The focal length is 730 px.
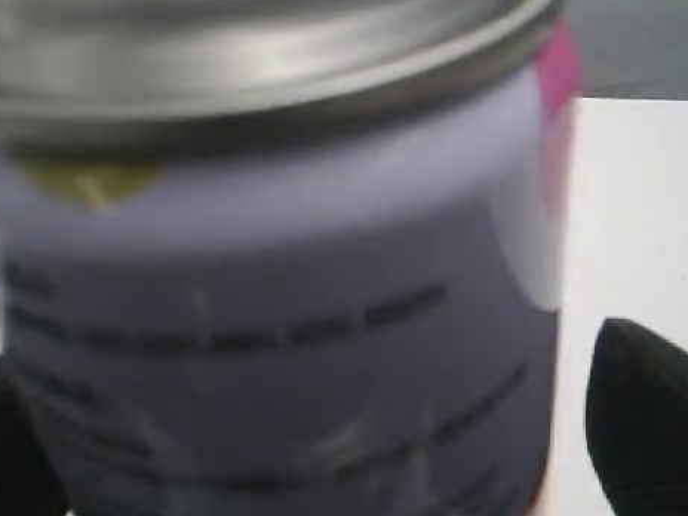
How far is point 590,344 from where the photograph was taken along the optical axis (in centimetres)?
21.3

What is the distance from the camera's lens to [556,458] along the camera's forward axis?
7.21 inches

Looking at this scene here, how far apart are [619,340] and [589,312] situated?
126mm

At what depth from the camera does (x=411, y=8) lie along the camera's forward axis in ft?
1.744

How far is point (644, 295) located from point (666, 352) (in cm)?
13.9

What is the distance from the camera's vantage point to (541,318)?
22.4cm

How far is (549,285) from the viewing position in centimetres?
23.5

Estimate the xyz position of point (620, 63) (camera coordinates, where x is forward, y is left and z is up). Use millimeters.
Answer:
(591, -225, 159)

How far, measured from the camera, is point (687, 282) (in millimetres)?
231

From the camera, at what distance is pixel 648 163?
0.944 feet

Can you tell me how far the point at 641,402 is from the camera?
97mm

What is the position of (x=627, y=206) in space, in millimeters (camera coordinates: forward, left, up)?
(265, -102, 19)

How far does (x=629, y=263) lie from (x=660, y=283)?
1.2 cm

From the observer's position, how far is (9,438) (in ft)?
0.291

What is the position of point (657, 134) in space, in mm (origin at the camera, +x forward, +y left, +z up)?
(305, -130, 52)
